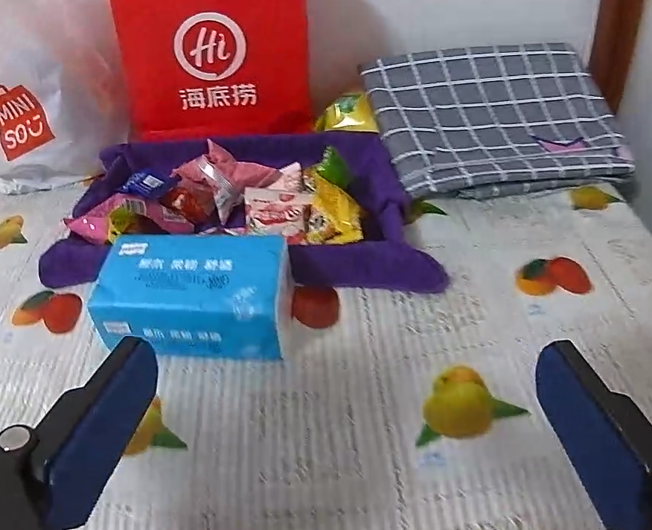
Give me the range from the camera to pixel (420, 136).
51.5 cm

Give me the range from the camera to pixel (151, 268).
34.9 cm

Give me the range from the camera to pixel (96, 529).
24.8 cm

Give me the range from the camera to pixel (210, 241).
37.2 cm

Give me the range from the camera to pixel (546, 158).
50.1 cm

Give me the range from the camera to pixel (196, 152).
55.6 cm

